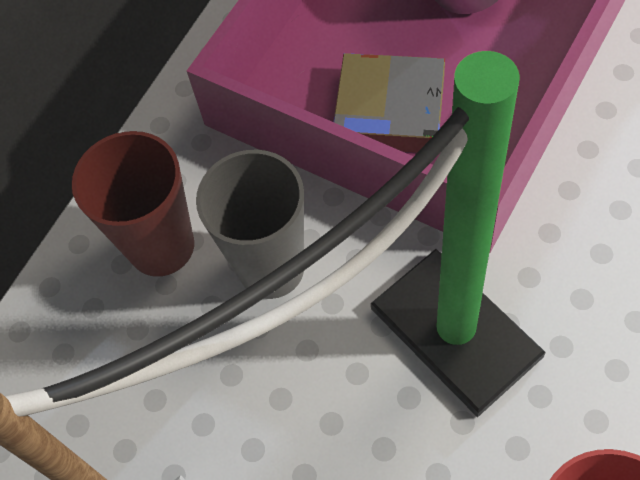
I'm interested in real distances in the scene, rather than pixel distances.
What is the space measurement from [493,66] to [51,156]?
25.35 inches

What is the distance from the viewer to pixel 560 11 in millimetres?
821

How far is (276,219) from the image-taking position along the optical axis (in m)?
0.716

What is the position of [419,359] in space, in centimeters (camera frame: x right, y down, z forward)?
(7.2, 8.6, 69.4)

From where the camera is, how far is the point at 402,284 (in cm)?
70.5

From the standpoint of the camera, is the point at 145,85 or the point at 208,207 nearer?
the point at 208,207

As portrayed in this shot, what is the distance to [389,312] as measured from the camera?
0.696 metres

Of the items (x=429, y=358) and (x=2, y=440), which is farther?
(x=429, y=358)

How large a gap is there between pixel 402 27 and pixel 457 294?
0.313 m

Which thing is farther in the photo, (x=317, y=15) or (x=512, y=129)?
(x=317, y=15)

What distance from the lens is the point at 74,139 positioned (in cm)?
99.3

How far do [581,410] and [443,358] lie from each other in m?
0.102

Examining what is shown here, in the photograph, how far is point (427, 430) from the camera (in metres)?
0.670

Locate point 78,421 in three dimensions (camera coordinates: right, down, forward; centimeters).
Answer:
(-17.5, 13.1, 69.4)

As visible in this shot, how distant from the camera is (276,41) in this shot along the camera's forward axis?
0.831 meters

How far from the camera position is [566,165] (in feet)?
2.480

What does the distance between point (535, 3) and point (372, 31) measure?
143 millimetres
